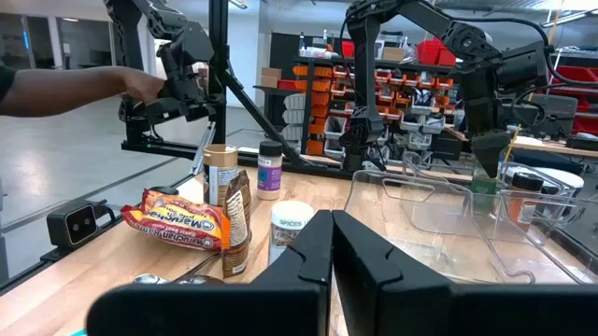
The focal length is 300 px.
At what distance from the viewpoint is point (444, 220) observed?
1.777ft

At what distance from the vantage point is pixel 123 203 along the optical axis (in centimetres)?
230.0

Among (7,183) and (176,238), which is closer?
(176,238)

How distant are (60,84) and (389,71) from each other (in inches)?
83.92

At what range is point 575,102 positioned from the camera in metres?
2.87

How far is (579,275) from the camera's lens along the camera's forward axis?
0.43m

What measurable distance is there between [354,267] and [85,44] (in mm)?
5857

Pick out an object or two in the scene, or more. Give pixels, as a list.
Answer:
- white canister [291, 229]

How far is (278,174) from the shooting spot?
23.39 inches

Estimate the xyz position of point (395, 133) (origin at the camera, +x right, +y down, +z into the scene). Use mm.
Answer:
(754, -286, 2383)

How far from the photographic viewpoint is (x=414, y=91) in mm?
2217

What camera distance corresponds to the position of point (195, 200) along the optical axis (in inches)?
22.51

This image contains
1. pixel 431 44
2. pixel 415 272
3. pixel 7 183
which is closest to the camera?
pixel 415 272

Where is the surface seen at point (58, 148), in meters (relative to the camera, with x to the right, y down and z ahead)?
(-2.748, -0.227, 3.354)

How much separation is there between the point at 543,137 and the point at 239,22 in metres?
4.27

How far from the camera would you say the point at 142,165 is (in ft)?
10.30

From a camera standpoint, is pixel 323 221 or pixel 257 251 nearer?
pixel 323 221

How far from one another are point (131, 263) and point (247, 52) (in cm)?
490.1
